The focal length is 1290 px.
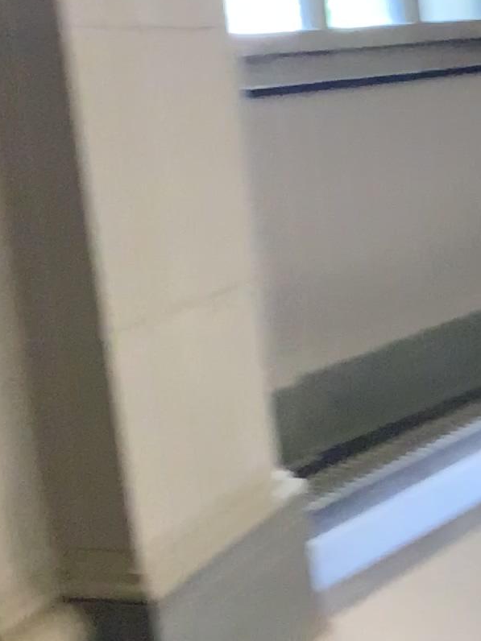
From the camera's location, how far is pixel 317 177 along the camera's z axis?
13.0ft

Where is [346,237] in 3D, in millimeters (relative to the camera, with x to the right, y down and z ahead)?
(336, -262, 4079)

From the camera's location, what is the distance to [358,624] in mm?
2922

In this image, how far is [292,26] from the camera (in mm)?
4010

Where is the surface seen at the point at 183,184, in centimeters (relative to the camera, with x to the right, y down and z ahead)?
(-11, -26, 241)

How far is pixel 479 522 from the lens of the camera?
3.30 meters

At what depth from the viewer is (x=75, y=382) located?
2.18 metres

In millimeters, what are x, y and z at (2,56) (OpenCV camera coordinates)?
(-393, -436, 2121)

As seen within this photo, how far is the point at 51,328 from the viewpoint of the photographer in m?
2.19

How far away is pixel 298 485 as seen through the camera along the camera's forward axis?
2.95 metres

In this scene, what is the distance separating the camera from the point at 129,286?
88.4 inches

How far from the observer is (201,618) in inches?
91.6
